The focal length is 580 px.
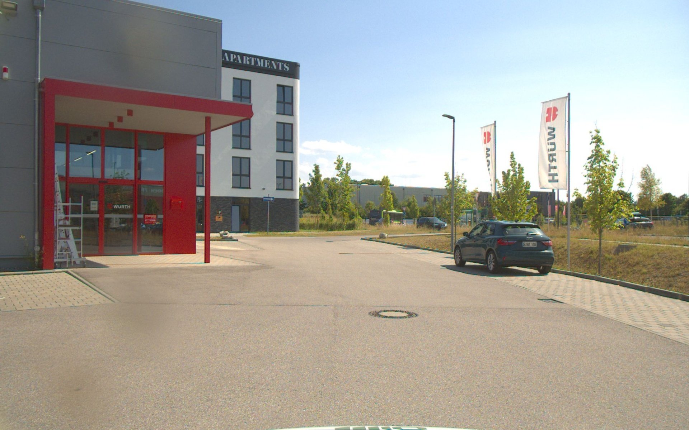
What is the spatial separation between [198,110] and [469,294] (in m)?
8.90

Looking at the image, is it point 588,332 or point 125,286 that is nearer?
point 588,332

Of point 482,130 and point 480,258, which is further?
point 482,130

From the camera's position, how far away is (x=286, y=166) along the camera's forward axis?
51881 millimetres

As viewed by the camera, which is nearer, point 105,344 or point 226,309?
point 105,344

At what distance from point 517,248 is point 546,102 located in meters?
13.3

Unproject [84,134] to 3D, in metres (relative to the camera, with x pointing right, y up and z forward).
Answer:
(-9.21, 2.55, 20.09)

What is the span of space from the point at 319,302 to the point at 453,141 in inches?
718

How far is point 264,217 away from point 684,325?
43545mm

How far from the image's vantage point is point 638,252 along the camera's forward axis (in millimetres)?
24289

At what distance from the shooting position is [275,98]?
50.9m

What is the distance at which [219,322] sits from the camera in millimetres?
8024

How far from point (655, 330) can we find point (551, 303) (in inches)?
95.2

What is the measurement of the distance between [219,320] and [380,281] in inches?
215

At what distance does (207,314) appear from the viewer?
8699 millimetres

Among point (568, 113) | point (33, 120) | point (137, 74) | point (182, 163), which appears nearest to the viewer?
point (33, 120)

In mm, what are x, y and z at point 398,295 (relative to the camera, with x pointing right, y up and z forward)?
(910, -1502, 10826)

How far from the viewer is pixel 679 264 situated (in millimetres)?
21699

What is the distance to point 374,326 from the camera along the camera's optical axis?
7.89 m

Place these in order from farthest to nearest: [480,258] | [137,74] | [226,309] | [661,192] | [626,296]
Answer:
[661,192], [480,258], [137,74], [626,296], [226,309]

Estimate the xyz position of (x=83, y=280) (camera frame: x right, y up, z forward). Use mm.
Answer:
(-5595, -1378, 12135)

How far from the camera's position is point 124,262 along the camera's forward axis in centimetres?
1648

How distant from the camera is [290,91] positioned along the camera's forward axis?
52226 mm
